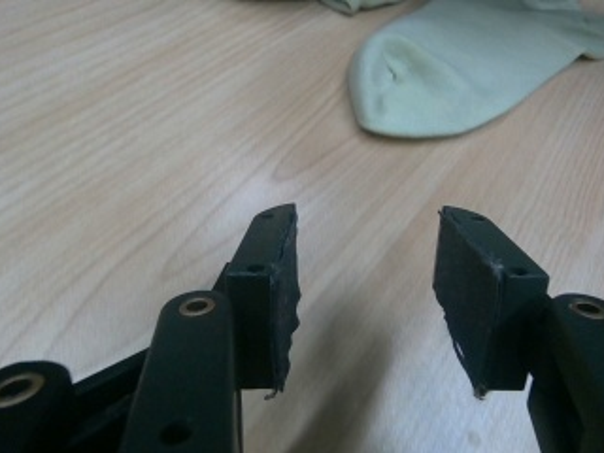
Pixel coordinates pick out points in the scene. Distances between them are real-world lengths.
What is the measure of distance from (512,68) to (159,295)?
193 mm

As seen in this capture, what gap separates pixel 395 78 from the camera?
18.0 centimetres

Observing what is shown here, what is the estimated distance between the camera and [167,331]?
64mm

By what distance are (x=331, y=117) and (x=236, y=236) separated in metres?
0.07

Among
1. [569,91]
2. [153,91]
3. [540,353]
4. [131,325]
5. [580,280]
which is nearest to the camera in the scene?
[540,353]

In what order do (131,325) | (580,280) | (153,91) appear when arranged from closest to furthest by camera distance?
(131,325) < (580,280) < (153,91)

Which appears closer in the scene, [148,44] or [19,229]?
[19,229]

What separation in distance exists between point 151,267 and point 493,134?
146 millimetres

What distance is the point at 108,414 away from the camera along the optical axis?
0.06m

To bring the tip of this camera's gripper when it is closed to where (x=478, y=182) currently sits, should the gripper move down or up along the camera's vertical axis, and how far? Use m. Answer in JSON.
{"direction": "up", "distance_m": 0.024}

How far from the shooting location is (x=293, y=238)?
9.1 cm

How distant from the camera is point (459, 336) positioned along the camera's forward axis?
0.279 feet

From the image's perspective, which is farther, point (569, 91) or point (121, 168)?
point (569, 91)

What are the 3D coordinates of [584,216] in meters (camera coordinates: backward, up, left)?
(-0.152, 0.004, -0.110)

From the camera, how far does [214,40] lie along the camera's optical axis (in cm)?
18.7

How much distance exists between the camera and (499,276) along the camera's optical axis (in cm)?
7.0

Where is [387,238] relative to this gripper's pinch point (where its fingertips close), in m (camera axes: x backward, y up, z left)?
(-0.026, 0.002, -0.011)

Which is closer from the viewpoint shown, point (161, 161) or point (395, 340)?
point (395, 340)

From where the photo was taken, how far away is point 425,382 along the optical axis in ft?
0.37

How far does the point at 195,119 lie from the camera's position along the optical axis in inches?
6.22

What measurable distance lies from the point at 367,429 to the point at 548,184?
0.12 m

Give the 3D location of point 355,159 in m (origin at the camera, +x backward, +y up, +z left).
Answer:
(-0.155, 0.026, -0.021)

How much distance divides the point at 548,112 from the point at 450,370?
0.463 feet

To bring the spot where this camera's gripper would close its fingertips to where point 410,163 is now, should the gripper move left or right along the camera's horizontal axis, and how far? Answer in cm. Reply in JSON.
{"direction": "right", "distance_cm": 2.5}

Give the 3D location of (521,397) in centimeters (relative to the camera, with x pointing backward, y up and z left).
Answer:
(-11.0, -4.8, -6.2)

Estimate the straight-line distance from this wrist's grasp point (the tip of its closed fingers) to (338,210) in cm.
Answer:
3.3
